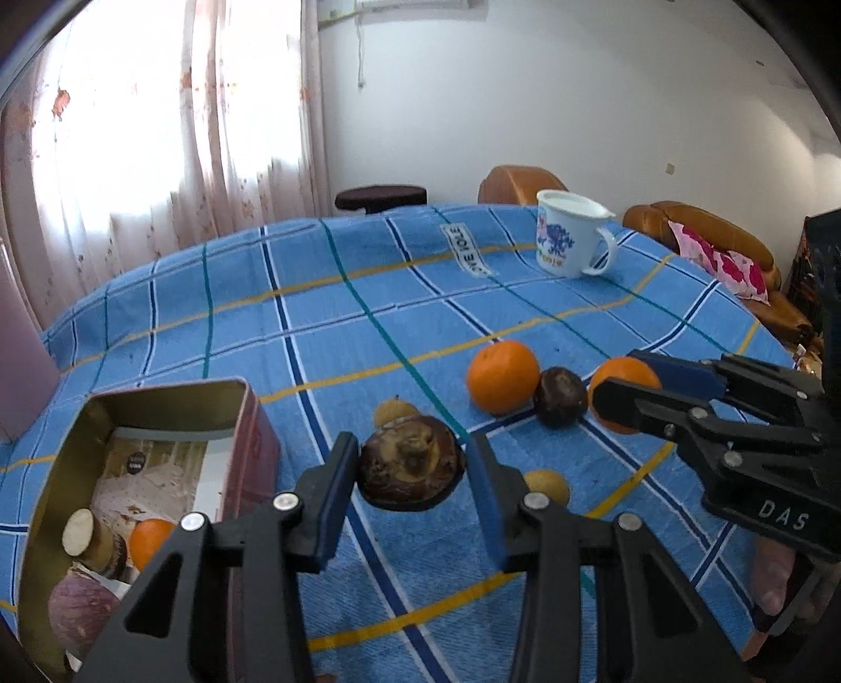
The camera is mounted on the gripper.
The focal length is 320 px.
- Scanning the image from left to right, is the white mug passed before the shrivelled brown fruit at x=413, y=461?
1) no 2) yes
- 1)
- A robot computes the horizontal offset from the shrivelled brown fruit at x=413, y=461 to the small yellow-brown fruit at x=547, y=482 in image pixels, with x increasing rightward. Is that offset negative or positive?
1) negative 2) positive
- 2)
- Suppose a life-size photo of the white mug is scaled to the real-world size of the shrivelled brown fruit at x=413, y=461. Does it get enlarged?
1) no 2) yes
- 1)
- If a banner gradually covered the image from the bottom up, which of the white mug or the shrivelled brown fruit at x=413, y=461 would be hidden first?
1) the shrivelled brown fruit 2) the white mug
- 1)
- If a camera's view just spans the shrivelled brown fruit at x=413, y=461, would the white mug at that same distance fit inside it too?
1) no 2) yes
- 1)
- After a quarter turn clockwise of the image, which of the small yellow-brown fruit at x=547, y=482 or the white mug lies closer to the left edge?
1) the small yellow-brown fruit 2) the white mug
- 1)
